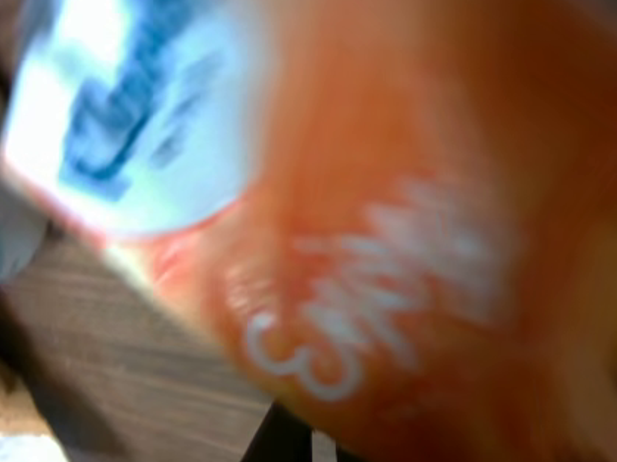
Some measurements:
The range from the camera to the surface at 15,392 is 16.2 cm.
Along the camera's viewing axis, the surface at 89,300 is 12.5 cm out.
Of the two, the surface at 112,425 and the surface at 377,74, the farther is the surface at 112,425.
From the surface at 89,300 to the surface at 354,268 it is 8.7 cm.
